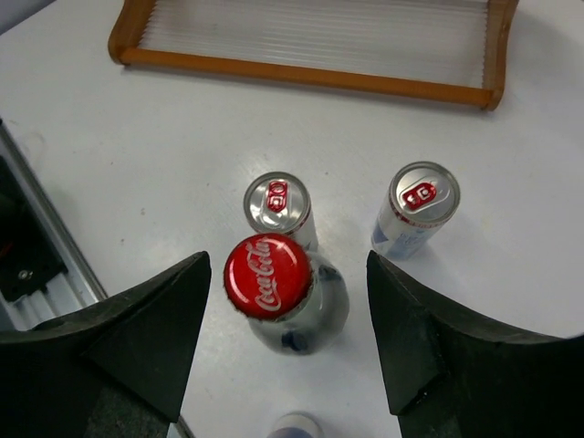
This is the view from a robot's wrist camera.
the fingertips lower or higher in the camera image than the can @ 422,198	Lower.
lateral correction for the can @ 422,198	Right.
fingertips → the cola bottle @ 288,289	4 cm.
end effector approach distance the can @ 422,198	10 cm.
